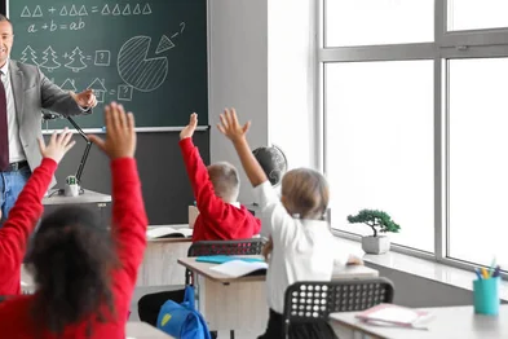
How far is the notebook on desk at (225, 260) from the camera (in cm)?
412.9
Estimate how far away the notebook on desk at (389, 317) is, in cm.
286.1
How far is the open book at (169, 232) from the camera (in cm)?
523.4
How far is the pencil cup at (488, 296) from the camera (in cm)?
300.6
